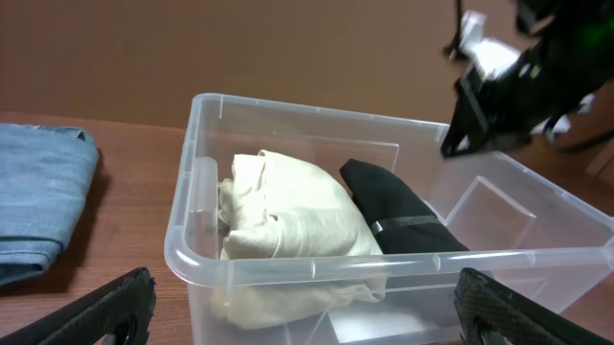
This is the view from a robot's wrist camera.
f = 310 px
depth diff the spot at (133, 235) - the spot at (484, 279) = 249 mm.
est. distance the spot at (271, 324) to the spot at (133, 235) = 218 mm.
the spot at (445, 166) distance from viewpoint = 479 mm.
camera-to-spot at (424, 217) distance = 338 mm.
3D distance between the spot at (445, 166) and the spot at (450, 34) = 274 mm.
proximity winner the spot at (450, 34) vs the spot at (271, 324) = The spot at (271, 324).
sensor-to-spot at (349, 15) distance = 525 mm.
